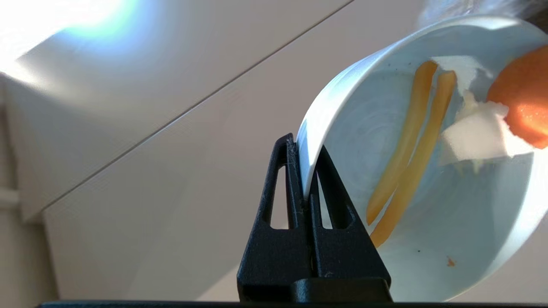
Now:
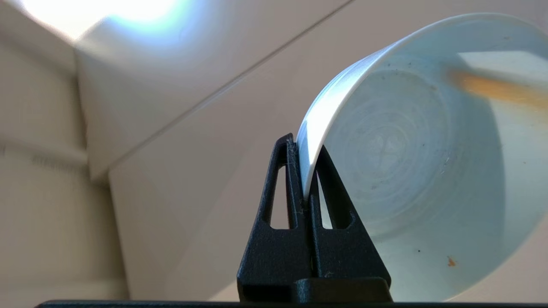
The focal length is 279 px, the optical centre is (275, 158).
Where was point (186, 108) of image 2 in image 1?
[126, 146]
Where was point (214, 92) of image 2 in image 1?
[153, 131]
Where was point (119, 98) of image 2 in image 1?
[55, 134]
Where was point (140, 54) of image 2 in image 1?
[78, 89]
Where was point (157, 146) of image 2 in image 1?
[95, 184]
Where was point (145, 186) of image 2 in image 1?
[83, 226]
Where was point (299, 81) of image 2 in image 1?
[232, 122]
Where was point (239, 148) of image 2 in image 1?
[176, 186]
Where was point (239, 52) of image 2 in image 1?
[177, 92]
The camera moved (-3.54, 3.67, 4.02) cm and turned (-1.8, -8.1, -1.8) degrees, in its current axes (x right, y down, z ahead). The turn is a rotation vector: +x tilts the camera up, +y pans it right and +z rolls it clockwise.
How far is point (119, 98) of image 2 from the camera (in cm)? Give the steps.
Same point in image 1: (55, 134)
Lens distortion: small
Corrected for the turn = (55, 134) rotated by (1.8, 8.1, 1.8) degrees = (113, 122)
Disparity in y = 122 - 98 = 24 px
Pixels from centre = 122 - 158 = -36 px
Depth = (focal length × move down - pixels from centre × move ahead) / disparity = (279 × 3.67 - (-36) × 4.02) / 24 = (1023.93 - (-144.72)) / 24 = 1168.65 / 24 = 48.7 cm
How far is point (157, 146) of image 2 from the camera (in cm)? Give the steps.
Same point in image 1: (95, 184)
Lens distortion: small
Corrected for the turn = (95, 184) rotated by (1.8, 8.1, 1.8) degrees = (146, 169)
Disparity in y = 169 - 146 = 23 px
Pixels from centre = 169 - 158 = 11 px
Depth = (focal length × move down - pixels from centre × move ahead) / disparity = (279 × 3.67 - 11 × 4.02) / 23 = (1023.93 - 44.22) / 23 = 979.71 / 23 = 42.6 cm
